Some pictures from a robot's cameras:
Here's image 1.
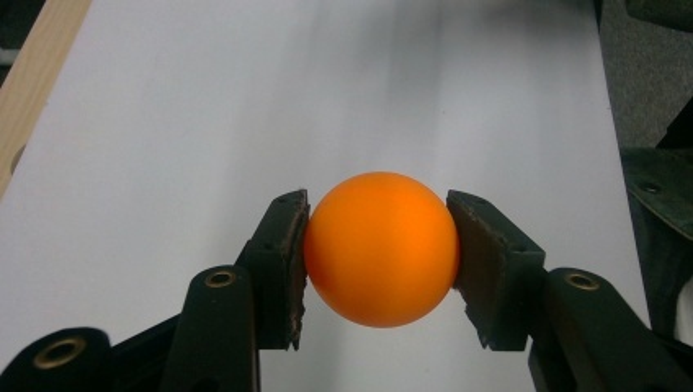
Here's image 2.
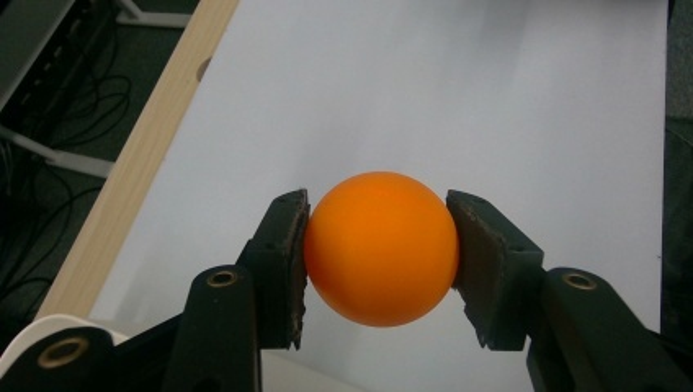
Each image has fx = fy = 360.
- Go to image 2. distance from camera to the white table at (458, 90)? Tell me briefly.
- Its depth is about 370 mm.
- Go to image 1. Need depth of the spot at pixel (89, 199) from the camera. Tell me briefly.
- The spot at pixel (89, 199) sits about 302 mm away.
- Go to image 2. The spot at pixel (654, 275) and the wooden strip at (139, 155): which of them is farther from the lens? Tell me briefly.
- The wooden strip at (139, 155) is more distant.
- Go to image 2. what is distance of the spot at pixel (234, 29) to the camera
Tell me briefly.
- About 486 mm.
